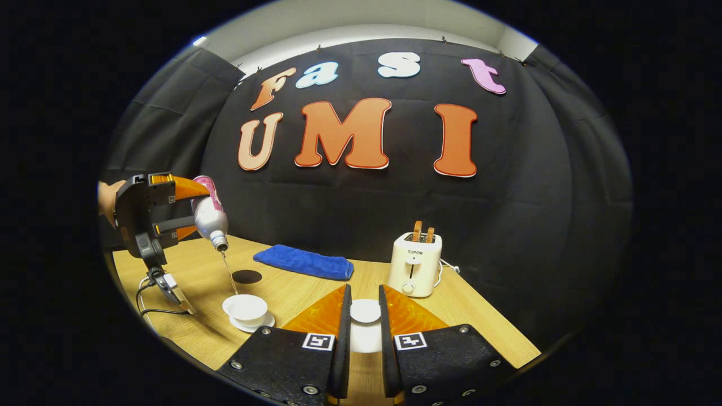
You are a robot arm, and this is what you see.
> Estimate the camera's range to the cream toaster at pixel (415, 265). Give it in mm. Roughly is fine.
Roughly 380 millimetres from the viewpoint.
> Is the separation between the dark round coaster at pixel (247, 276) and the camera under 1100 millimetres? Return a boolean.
true
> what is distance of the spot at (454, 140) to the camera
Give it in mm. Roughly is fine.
Maybe 503 millimetres.
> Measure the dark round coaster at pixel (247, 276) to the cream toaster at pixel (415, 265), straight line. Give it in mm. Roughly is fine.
About 484 millimetres, straight-line.
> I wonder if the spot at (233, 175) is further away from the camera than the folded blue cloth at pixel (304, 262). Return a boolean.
true
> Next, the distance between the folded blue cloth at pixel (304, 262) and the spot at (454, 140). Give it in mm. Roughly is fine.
687 millimetres
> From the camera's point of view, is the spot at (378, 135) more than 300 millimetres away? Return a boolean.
true
